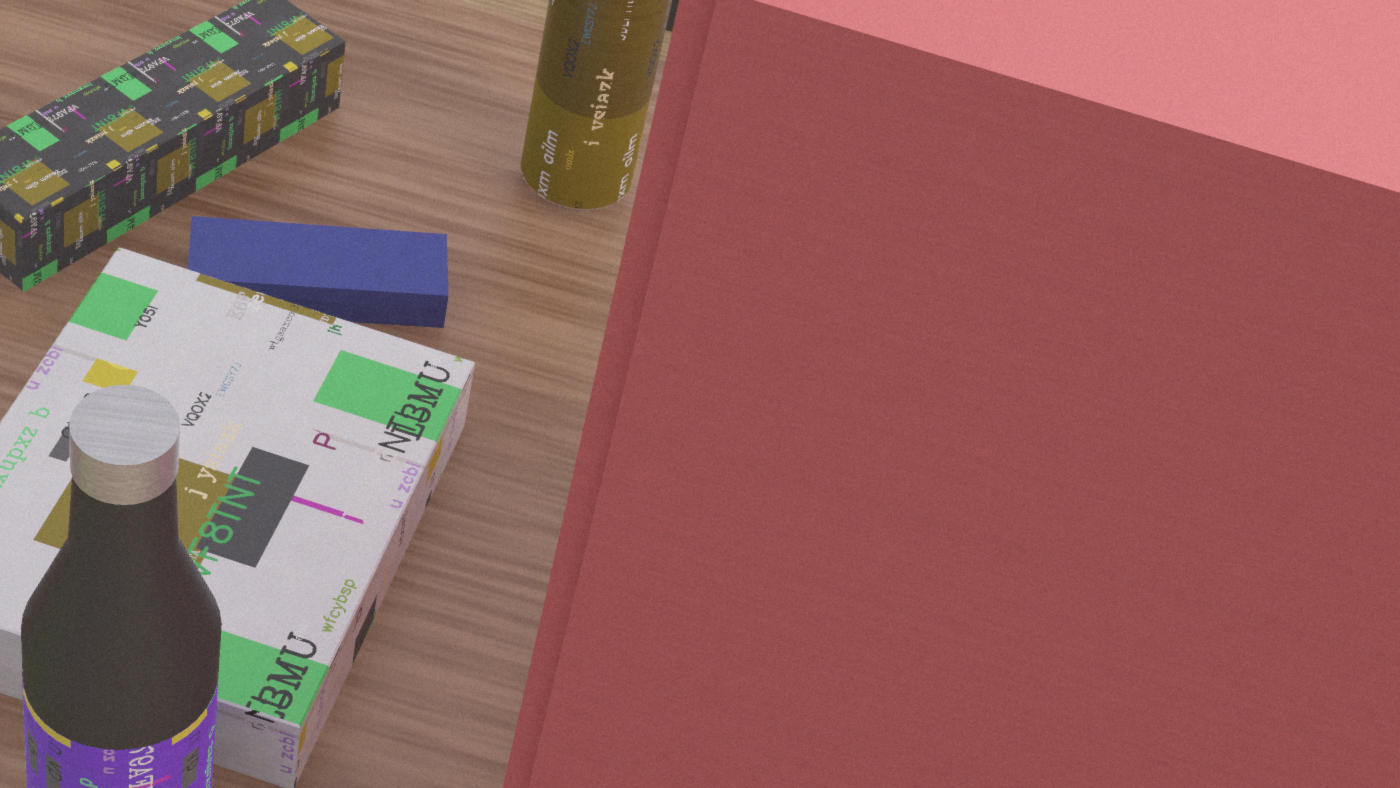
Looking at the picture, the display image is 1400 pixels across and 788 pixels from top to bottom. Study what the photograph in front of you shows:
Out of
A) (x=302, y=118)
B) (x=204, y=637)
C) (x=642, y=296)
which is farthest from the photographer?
(x=302, y=118)

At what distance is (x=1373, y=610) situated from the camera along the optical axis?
23.49 inches

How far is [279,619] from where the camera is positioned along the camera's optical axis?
850 mm

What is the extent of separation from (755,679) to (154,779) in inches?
7.88

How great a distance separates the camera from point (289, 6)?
108.7 centimetres

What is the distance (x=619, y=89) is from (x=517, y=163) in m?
0.09

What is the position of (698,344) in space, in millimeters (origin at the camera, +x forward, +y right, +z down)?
(586, 0, -12)

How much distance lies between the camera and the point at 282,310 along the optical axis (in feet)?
3.13

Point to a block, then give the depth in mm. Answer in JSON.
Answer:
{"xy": [329, 267], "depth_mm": 1007}

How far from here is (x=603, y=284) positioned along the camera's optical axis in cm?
106.0

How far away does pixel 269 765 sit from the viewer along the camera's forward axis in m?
0.84

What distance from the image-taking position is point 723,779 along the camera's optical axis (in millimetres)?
709

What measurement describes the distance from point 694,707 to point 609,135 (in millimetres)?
423

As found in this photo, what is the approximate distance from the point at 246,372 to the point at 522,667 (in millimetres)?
161

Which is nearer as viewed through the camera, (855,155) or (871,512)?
(855,155)

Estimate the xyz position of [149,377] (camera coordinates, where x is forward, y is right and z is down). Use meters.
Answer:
(0.918, -0.216, -0.006)

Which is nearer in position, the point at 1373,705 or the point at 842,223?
the point at 842,223

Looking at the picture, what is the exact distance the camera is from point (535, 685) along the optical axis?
704 millimetres
